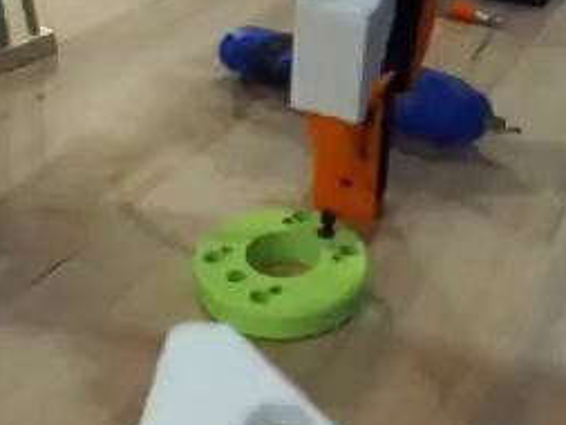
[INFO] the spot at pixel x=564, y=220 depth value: 18.8 in
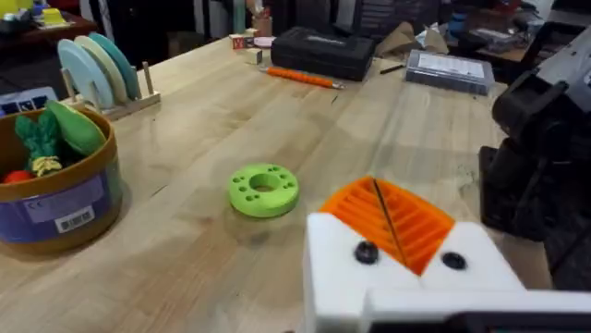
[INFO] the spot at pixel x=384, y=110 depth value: 26.2 in
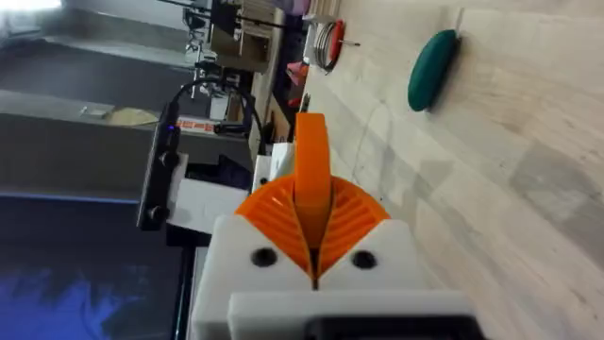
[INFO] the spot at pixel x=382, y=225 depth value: 5.1 in
